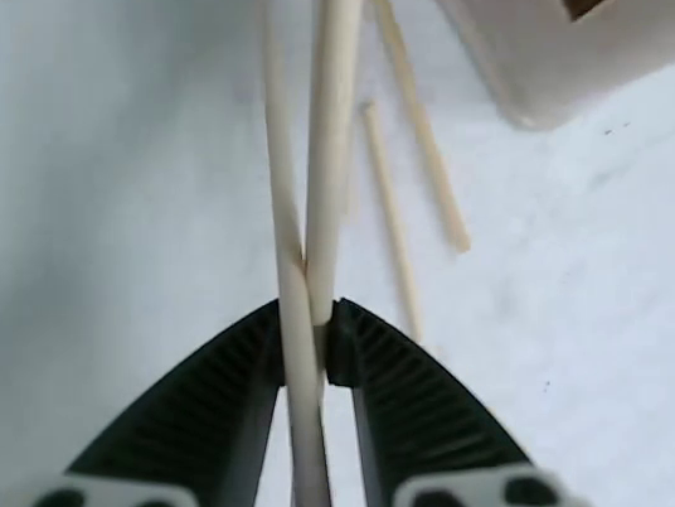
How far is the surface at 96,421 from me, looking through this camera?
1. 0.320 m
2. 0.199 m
2
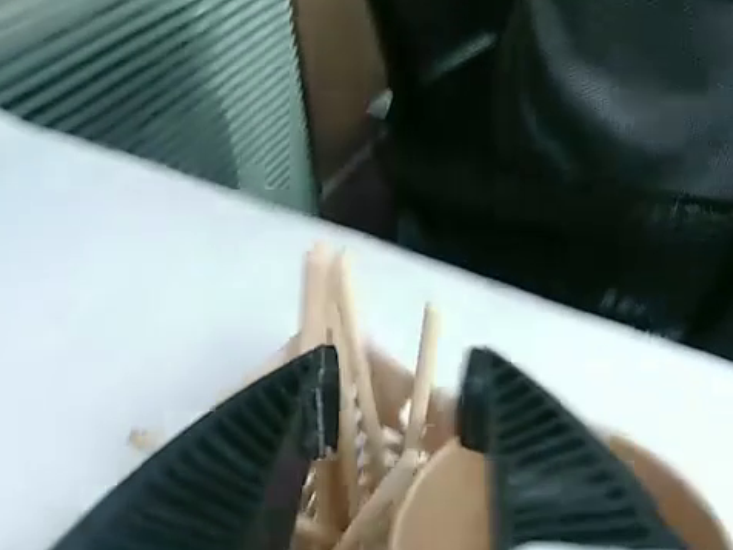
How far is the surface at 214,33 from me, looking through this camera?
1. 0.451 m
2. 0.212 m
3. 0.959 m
3
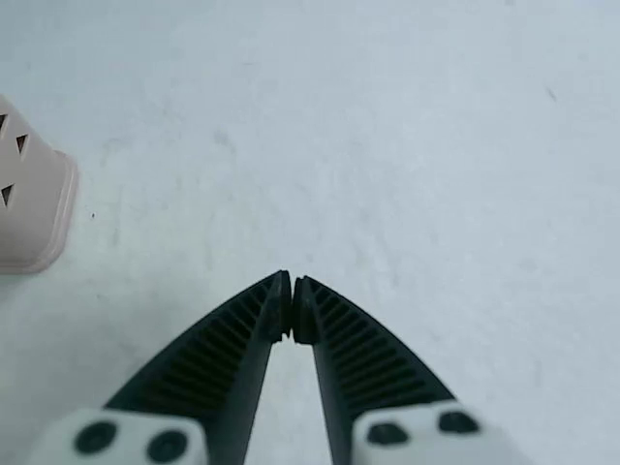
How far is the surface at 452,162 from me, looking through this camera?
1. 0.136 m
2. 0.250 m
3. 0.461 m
2
